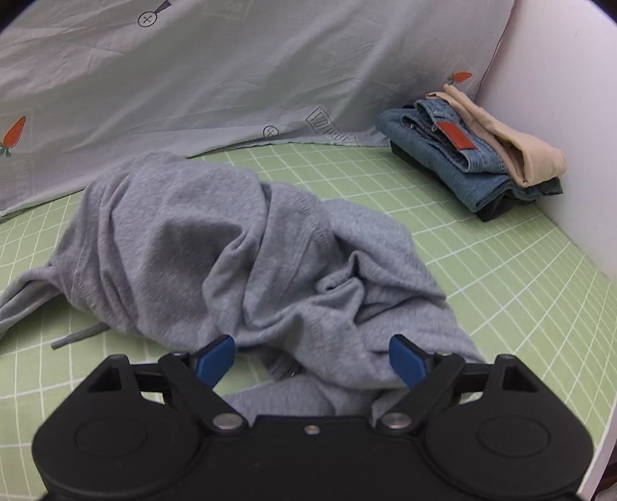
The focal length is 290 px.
1. Tell me how far it is between the spot at pixel (394, 343) and the grey sweatshirt at pixel (239, 247). Use centimeters. Just the number.
10.2
2. Which one's nearer, the spot at pixel (220, 132) or the grey sweatshirt at pixel (239, 247)?
grey sweatshirt at pixel (239, 247)
3. Please report the distance between the lens and the spot at pixel (303, 452). Use centimeters. Just the number.
4.7
4. How much extra depth does the spot at pixel (249, 79) have over the spot at pixel (394, 343) (centimeters)? Just the number.
26.0
5. Of the spot at pixel (408, 211) and the spot at pixel (503, 315), which sits deeper in the scene?
spot at pixel (408, 211)
